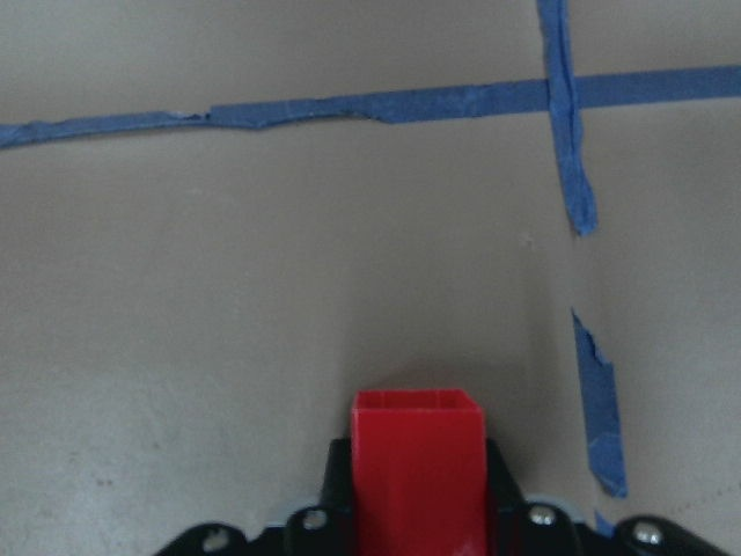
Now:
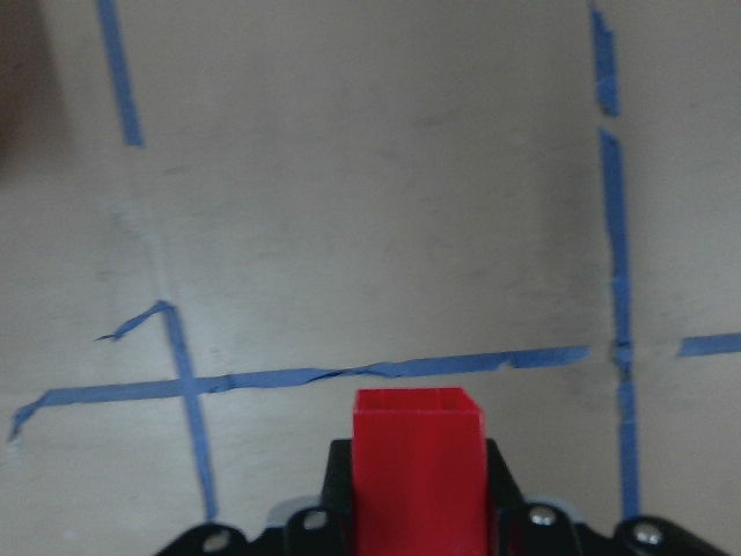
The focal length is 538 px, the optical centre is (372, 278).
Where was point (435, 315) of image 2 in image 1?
out of view
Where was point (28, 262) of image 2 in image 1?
out of view
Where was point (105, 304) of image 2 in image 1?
out of view
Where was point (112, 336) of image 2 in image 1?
out of view
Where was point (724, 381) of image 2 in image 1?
out of view
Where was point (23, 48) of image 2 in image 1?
out of view
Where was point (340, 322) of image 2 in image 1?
out of view
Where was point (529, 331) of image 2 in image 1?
out of view
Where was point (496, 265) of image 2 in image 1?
out of view
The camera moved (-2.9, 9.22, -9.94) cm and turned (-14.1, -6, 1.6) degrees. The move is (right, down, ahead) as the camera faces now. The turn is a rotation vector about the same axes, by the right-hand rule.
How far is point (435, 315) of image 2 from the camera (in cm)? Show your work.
Match in image 1: out of view, so can't triangulate
Depth by eye ~ 28.5 cm
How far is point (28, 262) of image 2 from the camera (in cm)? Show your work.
Match in image 1: out of view, so can't triangulate
Depth by eye ~ 30.2 cm
